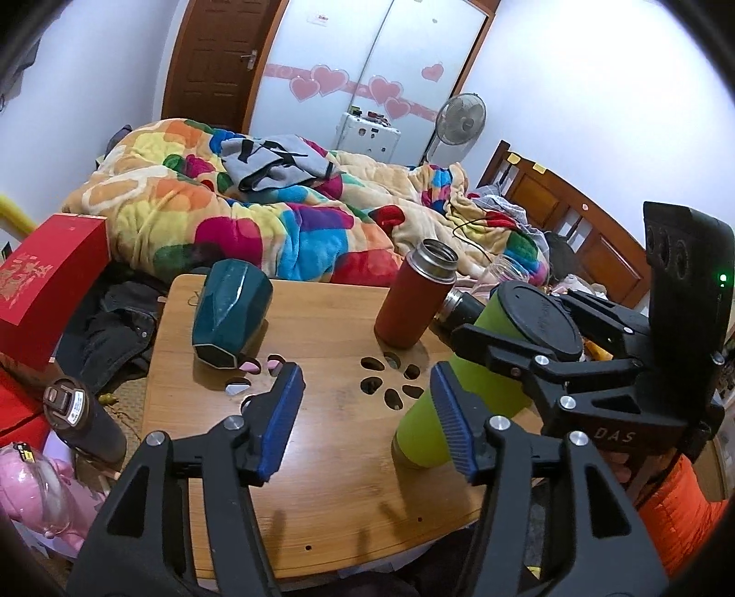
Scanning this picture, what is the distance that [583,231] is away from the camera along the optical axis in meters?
1.088

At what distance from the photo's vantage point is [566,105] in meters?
1.036

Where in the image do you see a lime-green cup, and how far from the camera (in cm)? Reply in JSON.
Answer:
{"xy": [490, 387], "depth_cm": 14.4}

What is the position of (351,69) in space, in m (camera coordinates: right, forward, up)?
(-0.122, 1.585, 1.677)

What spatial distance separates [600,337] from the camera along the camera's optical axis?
5.37 inches

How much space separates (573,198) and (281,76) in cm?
202.3

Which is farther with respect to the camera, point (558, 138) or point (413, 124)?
point (413, 124)

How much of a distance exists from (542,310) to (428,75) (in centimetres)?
241.3

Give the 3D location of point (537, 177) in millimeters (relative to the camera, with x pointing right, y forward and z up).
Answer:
(965, 1287, 679)

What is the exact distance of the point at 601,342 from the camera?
13.6cm

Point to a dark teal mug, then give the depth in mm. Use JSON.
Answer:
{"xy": [230, 312], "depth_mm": 221}

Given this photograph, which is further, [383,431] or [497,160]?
[497,160]

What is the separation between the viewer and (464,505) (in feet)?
0.670

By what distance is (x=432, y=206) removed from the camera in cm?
103.1

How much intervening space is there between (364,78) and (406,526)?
2362 mm

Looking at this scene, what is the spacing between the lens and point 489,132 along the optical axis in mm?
1632

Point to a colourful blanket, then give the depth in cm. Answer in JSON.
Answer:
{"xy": [257, 216], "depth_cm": 50.5}

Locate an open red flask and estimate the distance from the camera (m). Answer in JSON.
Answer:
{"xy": [414, 299], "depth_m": 0.293}

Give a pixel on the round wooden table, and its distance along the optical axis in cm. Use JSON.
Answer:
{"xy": [331, 496], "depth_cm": 18.6}

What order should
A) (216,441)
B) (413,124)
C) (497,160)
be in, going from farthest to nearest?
(413,124), (497,160), (216,441)

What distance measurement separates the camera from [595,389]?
90mm

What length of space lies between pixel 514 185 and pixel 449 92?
113.8 cm
